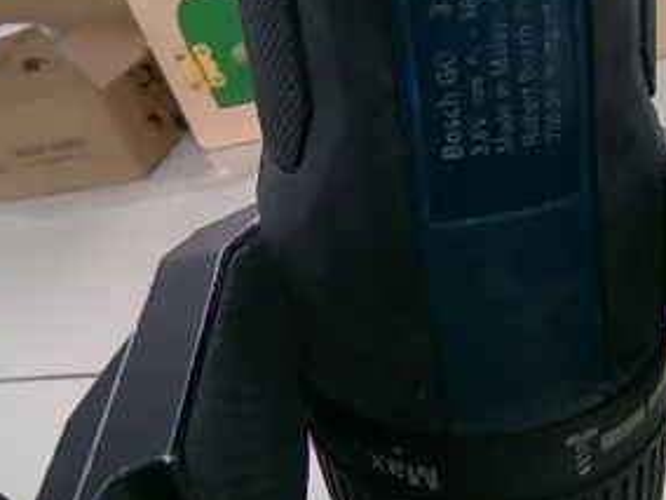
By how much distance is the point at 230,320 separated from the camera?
3.00 inches

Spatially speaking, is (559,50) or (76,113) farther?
(76,113)

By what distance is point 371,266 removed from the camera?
0.075 meters

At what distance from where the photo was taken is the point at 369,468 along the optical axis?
0.089 meters

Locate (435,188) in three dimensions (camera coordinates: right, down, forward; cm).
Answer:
(0.8, -0.5, 7.0)

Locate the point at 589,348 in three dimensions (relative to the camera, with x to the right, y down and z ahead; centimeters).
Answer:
(2.2, 0.8, 7.9)

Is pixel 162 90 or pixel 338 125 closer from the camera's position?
pixel 338 125

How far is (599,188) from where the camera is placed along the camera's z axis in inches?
2.86

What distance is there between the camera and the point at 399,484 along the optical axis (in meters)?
0.088

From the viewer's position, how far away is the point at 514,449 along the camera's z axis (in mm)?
83

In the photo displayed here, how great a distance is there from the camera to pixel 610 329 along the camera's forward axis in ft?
0.261

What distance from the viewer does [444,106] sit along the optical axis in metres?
0.067

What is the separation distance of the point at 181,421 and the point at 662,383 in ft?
0.157

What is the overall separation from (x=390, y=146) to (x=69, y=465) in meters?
0.032

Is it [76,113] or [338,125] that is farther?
[76,113]

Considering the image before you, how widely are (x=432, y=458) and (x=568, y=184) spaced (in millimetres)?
29

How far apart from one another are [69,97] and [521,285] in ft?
1.592

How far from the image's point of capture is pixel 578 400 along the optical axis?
81 millimetres

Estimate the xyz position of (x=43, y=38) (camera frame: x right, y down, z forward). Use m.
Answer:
(-0.159, -0.116, 0.508)
